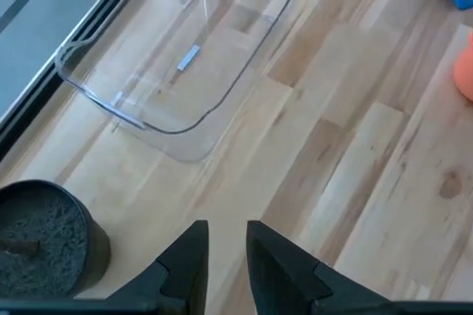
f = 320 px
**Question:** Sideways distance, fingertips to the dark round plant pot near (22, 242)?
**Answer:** left: 0.163 meters

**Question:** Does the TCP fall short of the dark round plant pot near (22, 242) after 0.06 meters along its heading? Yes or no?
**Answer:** yes

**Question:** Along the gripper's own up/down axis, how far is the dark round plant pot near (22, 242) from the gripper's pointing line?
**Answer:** down: 0.086 meters

